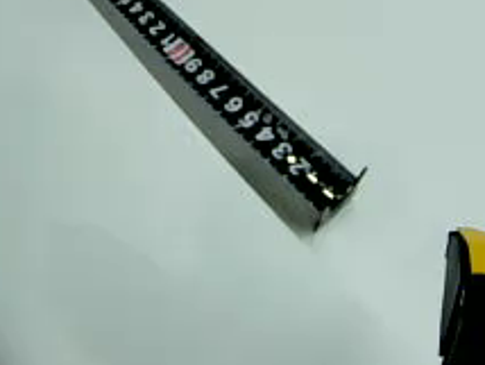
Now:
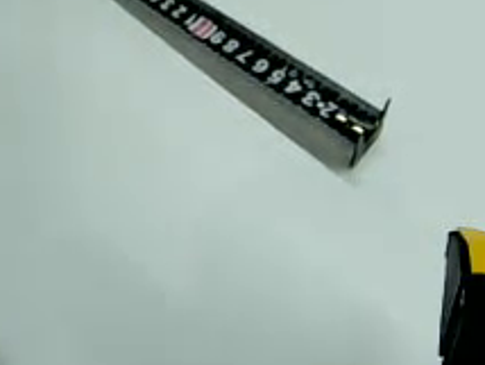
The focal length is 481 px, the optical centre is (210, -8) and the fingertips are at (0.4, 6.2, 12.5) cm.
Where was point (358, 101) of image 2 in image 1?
[332, 161]
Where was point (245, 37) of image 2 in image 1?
[222, 68]
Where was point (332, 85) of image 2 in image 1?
[307, 139]
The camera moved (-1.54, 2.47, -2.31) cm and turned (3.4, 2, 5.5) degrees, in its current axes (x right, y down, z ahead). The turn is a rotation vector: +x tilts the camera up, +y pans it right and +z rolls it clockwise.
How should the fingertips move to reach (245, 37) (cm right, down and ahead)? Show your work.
Same point in image 1: (222, 68)
Lens distortion: small
Corrected for the turn = (222, 68) rotated by (-3.4, -2, -5.5) degrees = (214, 97)
Parallax in y = 97 − 37 = 60 px
Pixels from centre = 97 − (-8) = 105 px
Depth = (focal length × move down − pixels from centre × move ahead) ÷ parallax = (481 × 2.47 − 105 × (-2.31)) ÷ 60 = (1188.07 − (-242.55)) ÷ 60 = 1430.62 ÷ 60 = 23.8 cm
Right of the camera = (x − centre x) × depth ÷ focal length = (245 − 210) × 23.8 ÷ 481 = 1.7 cm
Down from the camera = (y − centre y) × depth ÷ focal length = (37 − (-8)) × 23.8 ÷ 481 = 2.2 cm
Offset = (right, down, depth) − fingertips = (1.7, 2.2, 23.8) − (0.4, 6.2, 12.5) = (1.3, -4.0, 11.3) cm
Is that point where the fingertips would close? no
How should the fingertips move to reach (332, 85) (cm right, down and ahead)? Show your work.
Same point in image 1: (307, 139)
Lens distortion: small
Corrected for the turn = (307, 139) rotated by (-3.4, -2, -5.5) degrees = (307, 160)
Parallax in y = 160 − 85 = 75 px
Pixels from centre = 160 − (-8) = 168 px
Depth = (focal length × move down − pixels from centre × move ahead) ÷ parallax = (481 × 2.47 − 168 × (-2.31)) ÷ 75 = (1188.07 − (-388.08)) ÷ 75 = 1576.15 ÷ 75 = 21.0 cm
Right of the camera ≈ 5.5 cm
Down from the camera ≈ 4.2 cm
Offset = (right, down, depth) − fingertips = (5.5, 4.2, 21.0) − (0.4, 6.2, 12.5) = (5.1, -2.0, 8.5) cm
Is that point where the fingertips would close? no
